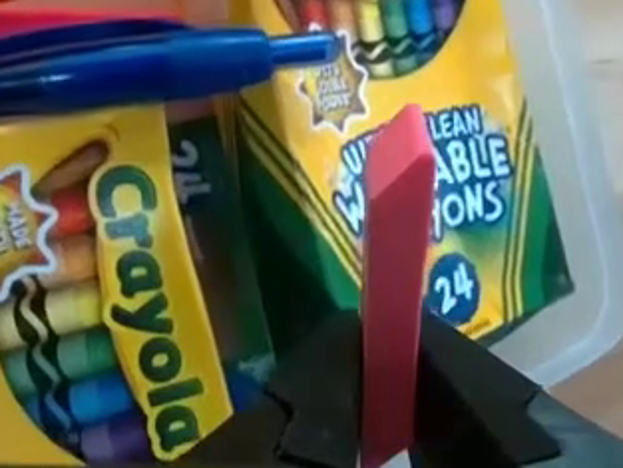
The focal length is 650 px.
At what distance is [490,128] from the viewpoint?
0.15 metres

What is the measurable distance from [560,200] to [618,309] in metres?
0.07

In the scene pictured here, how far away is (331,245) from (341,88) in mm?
32

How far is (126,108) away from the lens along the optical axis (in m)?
0.10

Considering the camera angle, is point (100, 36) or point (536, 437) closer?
point (536, 437)

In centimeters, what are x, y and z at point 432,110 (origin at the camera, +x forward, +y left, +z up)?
(14.2, -2.7, 2.7)

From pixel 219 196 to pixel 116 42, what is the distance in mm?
42

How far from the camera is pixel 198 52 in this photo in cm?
10.3

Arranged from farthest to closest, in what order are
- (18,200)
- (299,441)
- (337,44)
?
(337,44)
(18,200)
(299,441)

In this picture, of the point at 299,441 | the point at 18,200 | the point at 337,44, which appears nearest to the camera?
the point at 299,441

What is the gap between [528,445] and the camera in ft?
0.20

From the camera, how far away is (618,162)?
0.21m

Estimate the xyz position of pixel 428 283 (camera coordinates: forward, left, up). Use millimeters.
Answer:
(140, -26, -11)

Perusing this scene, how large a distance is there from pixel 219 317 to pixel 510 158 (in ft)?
0.25

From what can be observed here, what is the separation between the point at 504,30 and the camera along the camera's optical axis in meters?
0.15

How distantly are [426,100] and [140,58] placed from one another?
6.6 cm

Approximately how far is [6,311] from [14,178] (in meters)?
0.02

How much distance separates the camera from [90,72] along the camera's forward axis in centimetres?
10.0

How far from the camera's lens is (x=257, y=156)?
119mm

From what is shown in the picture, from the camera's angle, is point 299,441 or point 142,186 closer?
point 299,441

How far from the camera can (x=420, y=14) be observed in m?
0.14

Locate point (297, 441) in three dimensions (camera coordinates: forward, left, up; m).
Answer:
(0.062, 0.001, -0.020)

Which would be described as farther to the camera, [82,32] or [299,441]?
[82,32]
